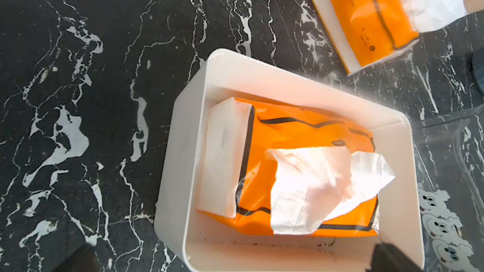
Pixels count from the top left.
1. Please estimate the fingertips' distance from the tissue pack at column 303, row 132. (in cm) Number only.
14.8
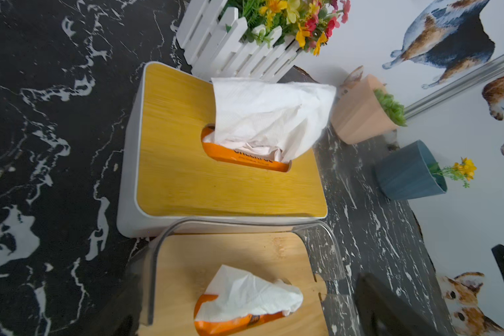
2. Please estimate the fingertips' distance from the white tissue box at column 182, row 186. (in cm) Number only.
9.1
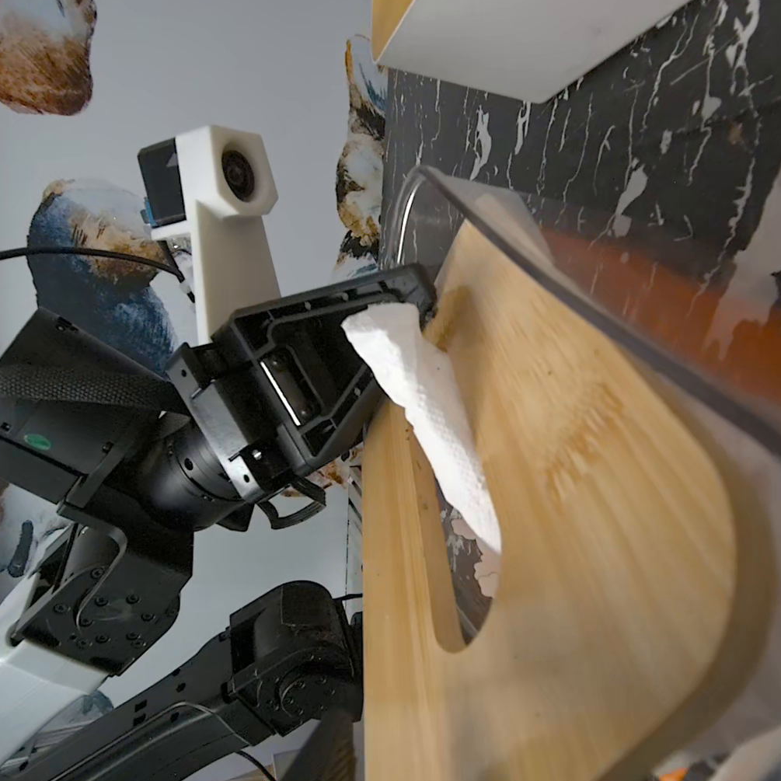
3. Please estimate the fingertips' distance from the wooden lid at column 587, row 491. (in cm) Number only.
4.8
